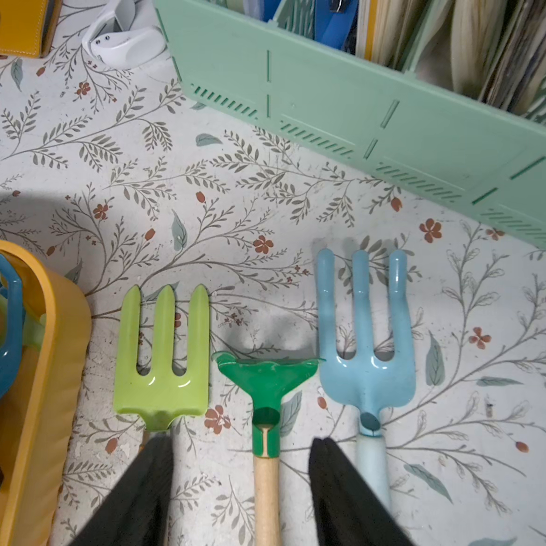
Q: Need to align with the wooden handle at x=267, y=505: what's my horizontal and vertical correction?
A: 1.4 centimetres to the right and 12.6 centimetres down to line up with the wooden handle at x=267, y=505.
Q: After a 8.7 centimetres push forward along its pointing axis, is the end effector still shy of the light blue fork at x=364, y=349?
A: yes
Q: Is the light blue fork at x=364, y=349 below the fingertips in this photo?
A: No.
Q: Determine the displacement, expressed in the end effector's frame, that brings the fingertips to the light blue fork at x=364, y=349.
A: The TCP reaches the light blue fork at x=364, y=349 after a tool-frame translation of 8.5 centimetres to the right, 5.8 centimetres down and 12.0 centimetres forward.
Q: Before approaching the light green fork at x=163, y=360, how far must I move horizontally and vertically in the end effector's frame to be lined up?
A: The sideways and vertical offset from the gripper's axis to the light green fork at x=163, y=360 is 6.3 centimetres to the left and 7.2 centimetres down.
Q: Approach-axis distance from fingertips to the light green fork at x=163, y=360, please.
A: Roughly 12.3 centimetres.
